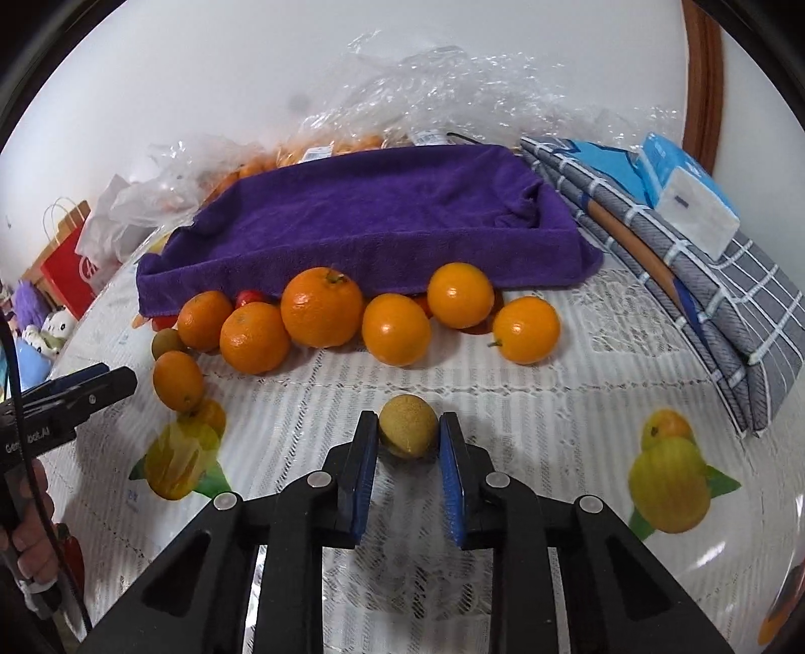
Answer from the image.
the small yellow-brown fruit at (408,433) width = 22 mm
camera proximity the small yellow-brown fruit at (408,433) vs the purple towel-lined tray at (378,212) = the small yellow-brown fruit
